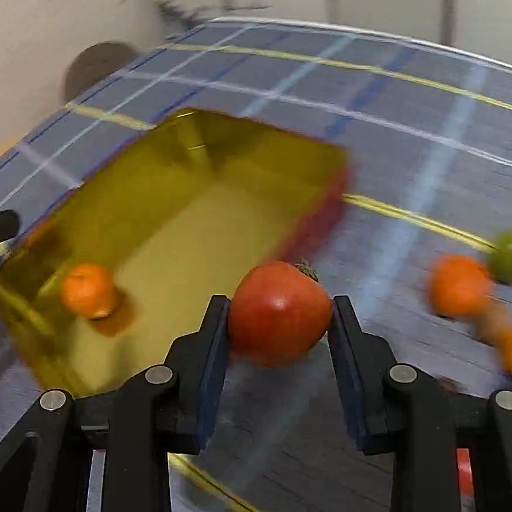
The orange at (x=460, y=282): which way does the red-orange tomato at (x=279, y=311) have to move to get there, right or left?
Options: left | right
right
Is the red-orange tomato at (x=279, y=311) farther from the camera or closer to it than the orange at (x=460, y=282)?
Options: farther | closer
closer
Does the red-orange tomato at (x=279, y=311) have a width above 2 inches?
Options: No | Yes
No
